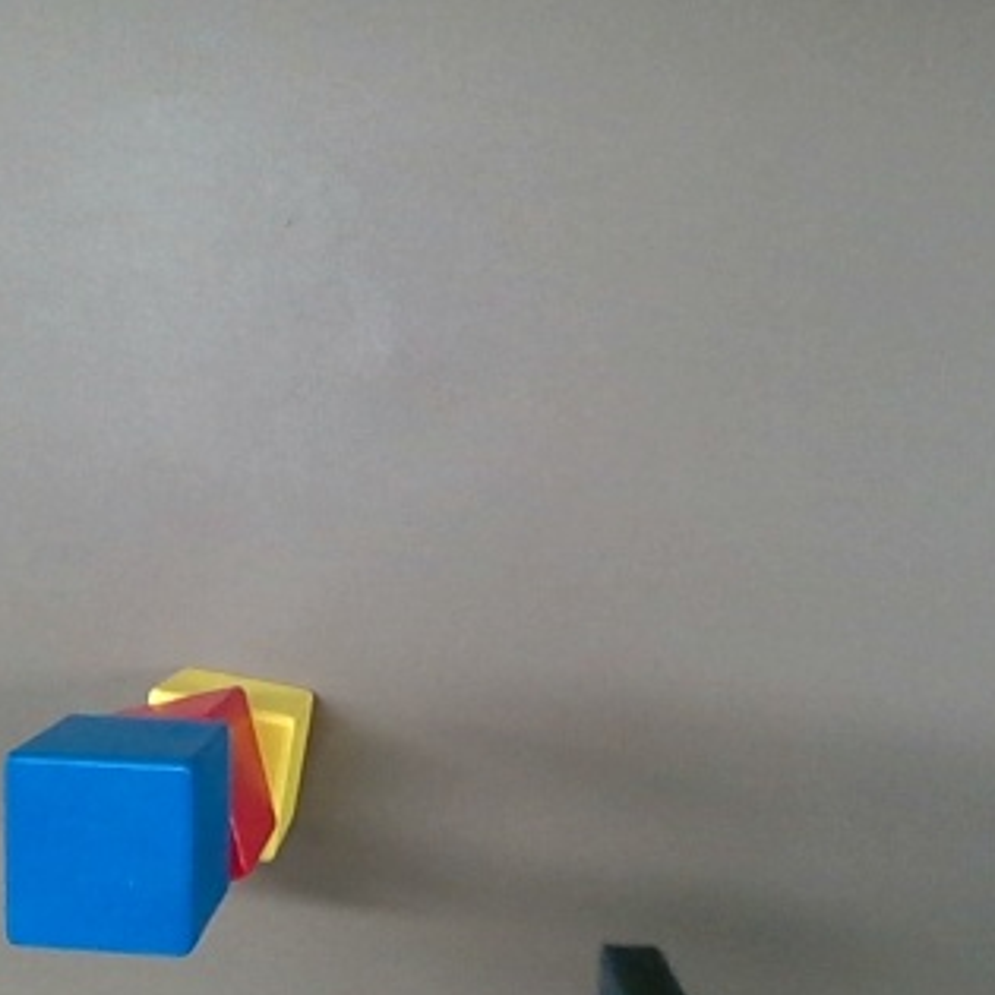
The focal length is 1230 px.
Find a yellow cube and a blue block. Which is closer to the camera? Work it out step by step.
Yellow cube: pixel (279, 709), depth: about 40.7 cm
Blue block: pixel (112, 797), depth: about 30.0 cm
Compare the depths: 30.0 < 40.7
Closer to the camera: blue block
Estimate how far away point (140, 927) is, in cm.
30.1
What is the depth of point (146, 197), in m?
0.443
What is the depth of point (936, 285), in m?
0.414
